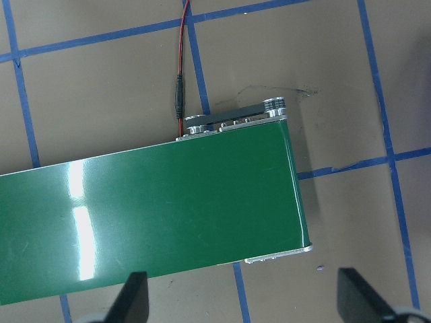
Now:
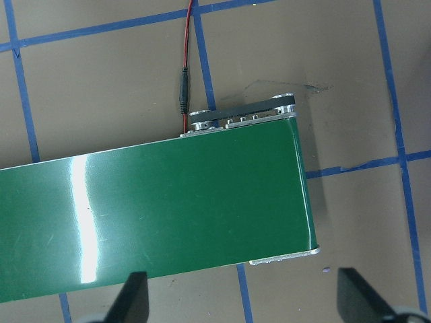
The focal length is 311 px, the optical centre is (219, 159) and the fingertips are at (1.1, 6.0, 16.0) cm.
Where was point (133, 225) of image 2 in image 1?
[130, 226]
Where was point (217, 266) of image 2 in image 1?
[213, 264]
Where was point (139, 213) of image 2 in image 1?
[136, 215]
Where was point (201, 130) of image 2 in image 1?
[196, 134]
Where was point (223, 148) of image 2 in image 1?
[217, 150]
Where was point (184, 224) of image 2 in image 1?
[181, 225]
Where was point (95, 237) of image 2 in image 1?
[93, 239]
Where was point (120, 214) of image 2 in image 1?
[117, 217]
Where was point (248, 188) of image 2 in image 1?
[242, 189]
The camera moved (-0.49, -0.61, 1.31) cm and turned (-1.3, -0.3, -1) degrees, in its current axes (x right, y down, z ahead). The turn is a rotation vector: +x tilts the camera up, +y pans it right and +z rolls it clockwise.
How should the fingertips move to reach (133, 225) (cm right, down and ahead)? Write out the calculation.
Same point in image 1: (130, 226)
Lens distortion: small
With the camera's turn undone = (130, 226) rotated by (1.3, 0.3, 1) degrees = (131, 217)
Disparity in y = 217 - 225 = -8 px, too small to triangulate
Depth by eye ~ 35.4 cm
Right of the camera = (x - centre x) * depth / focal length = (133 - 219) * 35.4 / 311 = -9.8 cm
Down from the camera = (y - centre y) * depth / focal length = (225 - 159) * 35.4 / 311 = 7.5 cm
From the fingertips = (right, down, depth) - fingertips = (-9.8, 7.5, 35.4) - (1.1, 6.0, 16.0) = (-10.9, 1.5, 19.4) cm
Would closing now pinch that exact spot? no
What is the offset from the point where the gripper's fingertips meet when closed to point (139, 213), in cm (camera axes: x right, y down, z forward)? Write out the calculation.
Same point in image 1: (136, 215)
Lens distortion: small
With the camera's turn undone = (136, 215) rotated by (1.3, 0.3, 1) degrees = (137, 206)
Disparity in y = 206 - 213 = -7 px, too small to triangulate
Depth by eye ~ 35.4 cm
Right of the camera = (x - centre x) * depth / focal length = (139 - 219) * 35.4 / 311 = -9.1 cm
Down from the camera = (y - centre y) * depth / focal length = (213 - 159) * 35.4 / 311 = 6.1 cm
From the fingertips = (right, down, depth) - fingertips = (-9.1, 6.1, 35.4) - (1.1, 6.0, 16.0) = (-10.2, 0.1, 19.4) cm
Would closing now pinch that exact spot? no
